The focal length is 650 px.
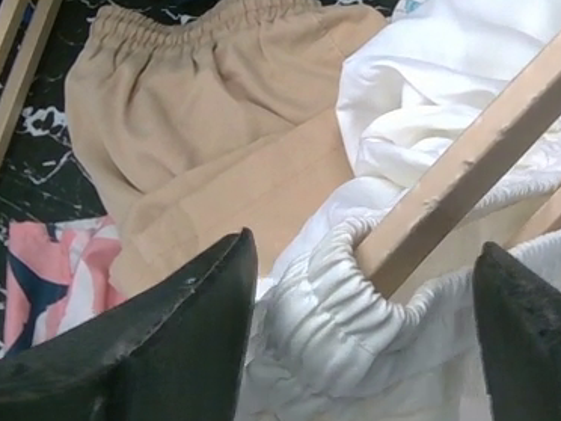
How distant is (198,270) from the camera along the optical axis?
0.400ft

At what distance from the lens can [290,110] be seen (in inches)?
16.42

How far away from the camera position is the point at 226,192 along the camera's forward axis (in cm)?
40.0

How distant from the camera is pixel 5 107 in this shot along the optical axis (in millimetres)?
540

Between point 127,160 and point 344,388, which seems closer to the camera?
point 344,388

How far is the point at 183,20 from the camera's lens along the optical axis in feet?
1.661

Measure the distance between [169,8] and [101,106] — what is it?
0.366 ft

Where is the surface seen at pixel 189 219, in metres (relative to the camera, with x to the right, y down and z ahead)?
(-0.052, 0.005, 0.401)

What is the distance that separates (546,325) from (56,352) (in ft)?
0.215

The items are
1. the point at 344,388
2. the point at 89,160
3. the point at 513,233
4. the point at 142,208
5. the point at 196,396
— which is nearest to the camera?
the point at 196,396

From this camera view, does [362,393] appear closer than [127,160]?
Yes

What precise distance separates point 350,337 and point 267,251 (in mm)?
259

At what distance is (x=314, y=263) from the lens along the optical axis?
131mm

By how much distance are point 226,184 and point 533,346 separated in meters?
0.316

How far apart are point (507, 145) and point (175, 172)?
317 millimetres

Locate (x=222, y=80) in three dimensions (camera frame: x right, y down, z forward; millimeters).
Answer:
(-36, -85, 430)

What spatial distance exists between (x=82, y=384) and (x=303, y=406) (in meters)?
0.078

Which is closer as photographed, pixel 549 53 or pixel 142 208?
pixel 549 53

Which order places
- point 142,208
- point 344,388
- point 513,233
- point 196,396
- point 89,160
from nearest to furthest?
1. point 196,396
2. point 344,388
3. point 513,233
4. point 142,208
5. point 89,160

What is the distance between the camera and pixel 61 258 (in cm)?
48.1

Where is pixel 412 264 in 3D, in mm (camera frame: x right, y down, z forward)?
(27, 11, 131)

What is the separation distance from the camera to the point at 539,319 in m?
0.092

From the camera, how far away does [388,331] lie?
0.128 metres
